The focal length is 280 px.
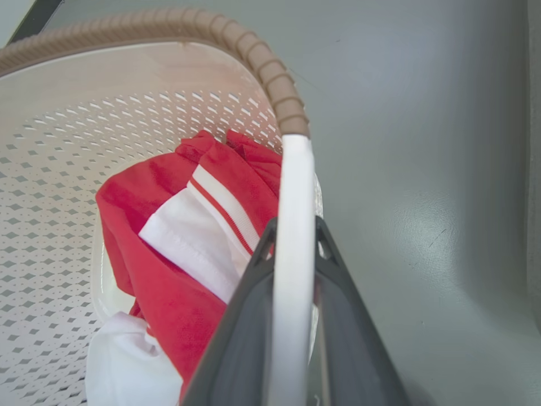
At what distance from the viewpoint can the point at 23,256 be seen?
0.247 meters

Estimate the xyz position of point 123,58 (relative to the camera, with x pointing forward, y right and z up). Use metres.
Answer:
(0.150, -0.080, 0.078)

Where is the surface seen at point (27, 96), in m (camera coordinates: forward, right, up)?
(0.180, -0.158, 0.069)

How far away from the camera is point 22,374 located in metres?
0.222

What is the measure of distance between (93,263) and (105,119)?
0.524 ft

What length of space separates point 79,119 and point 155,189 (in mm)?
81

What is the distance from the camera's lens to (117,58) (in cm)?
15.1

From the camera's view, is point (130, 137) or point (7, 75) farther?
point (130, 137)

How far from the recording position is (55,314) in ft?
0.864

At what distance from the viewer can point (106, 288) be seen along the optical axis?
286 millimetres

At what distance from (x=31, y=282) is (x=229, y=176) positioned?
22.2 centimetres

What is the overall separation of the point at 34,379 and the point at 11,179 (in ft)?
0.541

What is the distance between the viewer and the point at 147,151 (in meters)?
0.246

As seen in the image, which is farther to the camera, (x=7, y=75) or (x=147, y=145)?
(x=147, y=145)

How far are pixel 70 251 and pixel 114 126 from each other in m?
0.144

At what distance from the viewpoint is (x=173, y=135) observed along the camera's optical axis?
222mm

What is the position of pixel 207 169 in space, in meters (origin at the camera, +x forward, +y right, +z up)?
(0.177, -0.039, 0.021)

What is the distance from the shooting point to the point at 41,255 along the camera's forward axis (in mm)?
258

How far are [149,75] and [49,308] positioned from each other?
0.792 ft

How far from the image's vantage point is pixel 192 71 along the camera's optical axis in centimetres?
15.2

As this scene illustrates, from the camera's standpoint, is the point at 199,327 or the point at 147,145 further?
the point at 147,145
